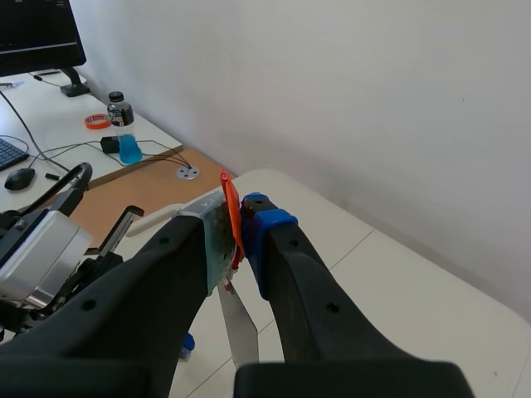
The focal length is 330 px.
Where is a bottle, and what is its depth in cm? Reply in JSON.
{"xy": [120, 109], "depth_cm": 93.4}
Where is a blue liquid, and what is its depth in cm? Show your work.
Location: (129, 151)
Edge pixels: (129, 134), (131, 163)
Size in the image = √((131 - 129)² + (163 - 134)²) = 29 px
Actual size ≈ 9.3 cm
Depth = focal length · actual size / size in the image = 330 · 9.3 / 29 = 105.8 cm
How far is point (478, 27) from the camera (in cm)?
45.1
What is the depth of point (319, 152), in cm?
75.9
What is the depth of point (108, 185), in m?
0.974
